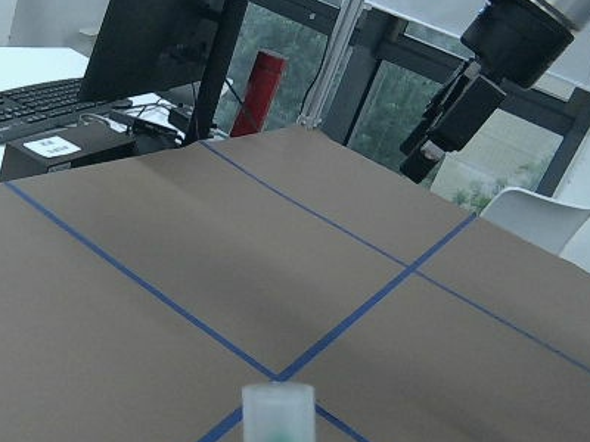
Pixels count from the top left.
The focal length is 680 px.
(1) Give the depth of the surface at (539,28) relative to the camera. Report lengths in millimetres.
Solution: 533 mm.
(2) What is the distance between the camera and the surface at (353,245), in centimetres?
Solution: 92.5 cm.
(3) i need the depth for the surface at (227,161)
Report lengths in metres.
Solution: 1.017 m.
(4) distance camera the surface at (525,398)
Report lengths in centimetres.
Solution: 75.6 cm.
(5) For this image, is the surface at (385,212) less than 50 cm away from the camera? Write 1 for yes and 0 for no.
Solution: 0
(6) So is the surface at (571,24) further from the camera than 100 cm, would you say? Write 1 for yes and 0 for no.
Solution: 0
